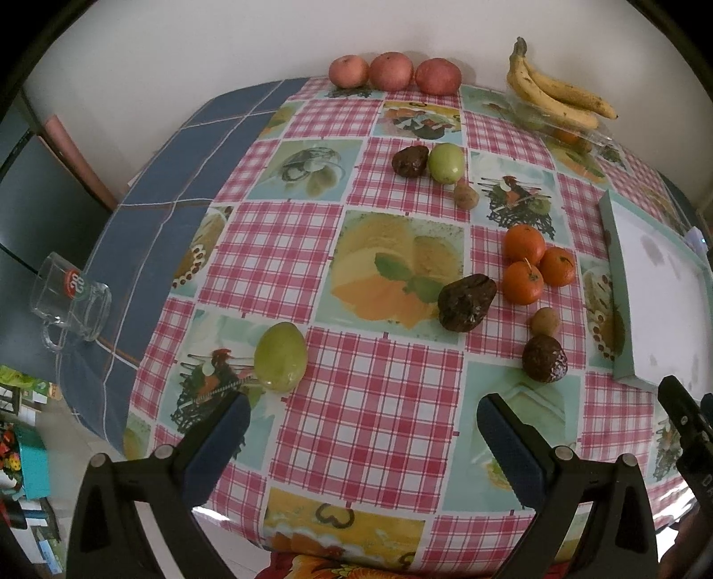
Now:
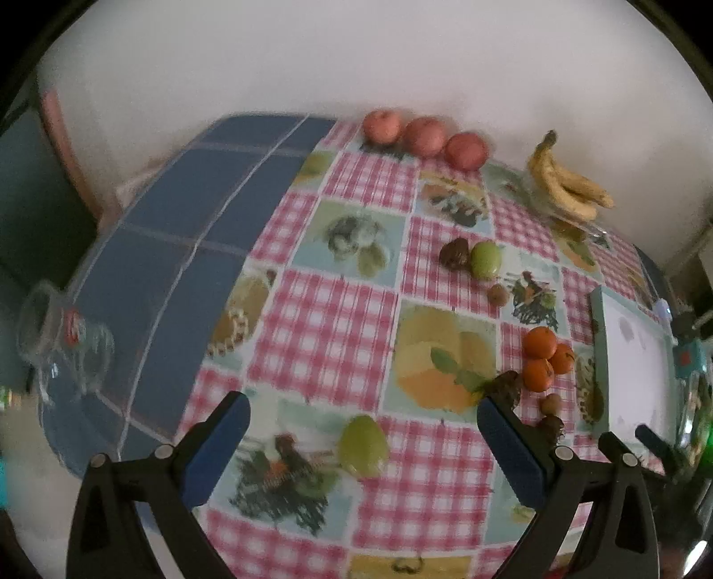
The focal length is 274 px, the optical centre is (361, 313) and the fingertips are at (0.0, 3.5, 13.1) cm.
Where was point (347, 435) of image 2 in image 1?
[261, 344]
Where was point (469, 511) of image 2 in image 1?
[421, 456]
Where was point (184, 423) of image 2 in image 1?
[148, 348]
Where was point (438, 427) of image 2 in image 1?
[380, 342]
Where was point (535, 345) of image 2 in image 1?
[513, 245]
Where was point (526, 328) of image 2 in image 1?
[506, 232]
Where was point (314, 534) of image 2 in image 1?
[235, 457]
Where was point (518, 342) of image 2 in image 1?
[496, 248]
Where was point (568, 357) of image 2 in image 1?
[565, 263]
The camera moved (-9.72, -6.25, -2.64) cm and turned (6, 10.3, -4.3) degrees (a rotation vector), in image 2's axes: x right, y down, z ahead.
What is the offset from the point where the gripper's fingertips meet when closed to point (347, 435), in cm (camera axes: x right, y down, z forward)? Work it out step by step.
Same point in image 1: (261, 344)
Lens distortion: small
Corrected for the turn = (261, 344) rotated by (-6, -10.3, 4.3) degrees = (195, 367)
Disparity in x = 195 − 347 = -152 px
Pixels from centre = 195 − 361 = -166 px
Depth = (focal length × move right − pixels from centre × move ahead) / disparity = (274 × (-9.72) − (-166) × (-2.64)) / (-152) = (-2663.28 − 438.24) / (-152) = -3101.52 / (-152) = 20.4 cm
Right of the camera ≈ -1.1 cm
Down from the camera ≈ 9.8 cm
From the fingertips = (right, down, depth) − fingertips = (-1.1, 9.8, 20.4) − (0.0, 3.5, 13.1) = (-1.1, 6.3, 7.3) cm
Between the fingers? no
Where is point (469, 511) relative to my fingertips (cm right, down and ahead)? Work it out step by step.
Same point in image 1: (421, 456)
Lens distortion: too large to triangulate
Depth ≈ 19.2 cm
Right of the camera ≈ 10.2 cm
Down from the camera ≈ 18.7 cm
From the fingertips = (right, down, depth) − fingertips = (10.2, 18.7, 19.2) − (0.0, 3.5, 13.1) = (10.2, 15.2, 6.1) cm
Between the fingers? no
